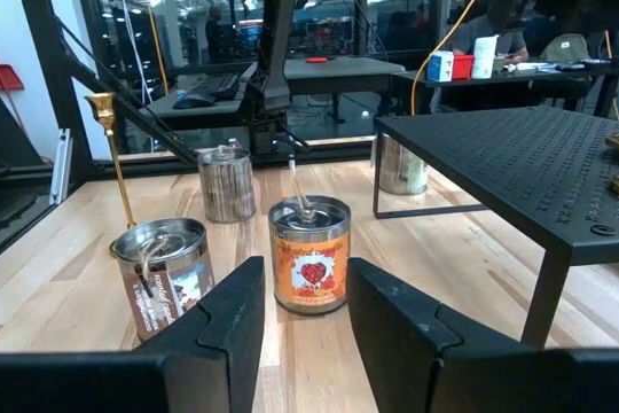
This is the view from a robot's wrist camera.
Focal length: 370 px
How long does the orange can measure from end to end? Approximately 11.2 cm
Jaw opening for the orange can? Approximately 7.0 cm
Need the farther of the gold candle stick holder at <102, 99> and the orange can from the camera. The gold candle stick holder
